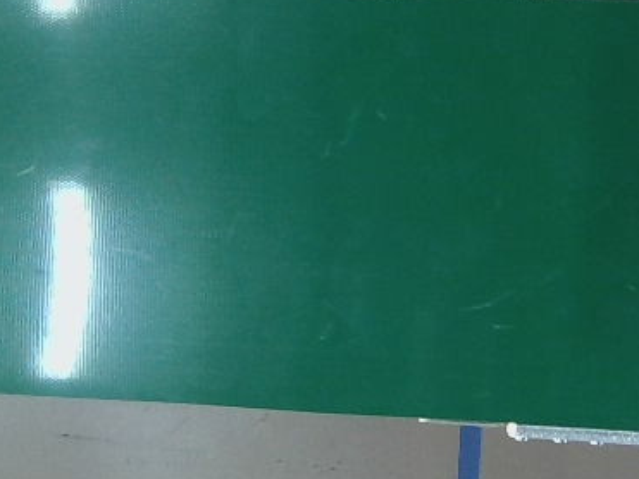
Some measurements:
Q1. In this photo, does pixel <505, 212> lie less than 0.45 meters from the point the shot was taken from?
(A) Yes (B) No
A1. A

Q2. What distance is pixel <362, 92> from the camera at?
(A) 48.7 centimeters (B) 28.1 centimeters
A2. B

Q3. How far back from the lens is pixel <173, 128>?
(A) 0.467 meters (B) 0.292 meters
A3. B

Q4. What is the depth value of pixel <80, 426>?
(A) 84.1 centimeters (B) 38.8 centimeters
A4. B

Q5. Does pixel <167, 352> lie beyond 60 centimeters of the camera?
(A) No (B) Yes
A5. A

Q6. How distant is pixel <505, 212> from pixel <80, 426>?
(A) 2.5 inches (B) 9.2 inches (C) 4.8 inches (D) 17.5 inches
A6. B

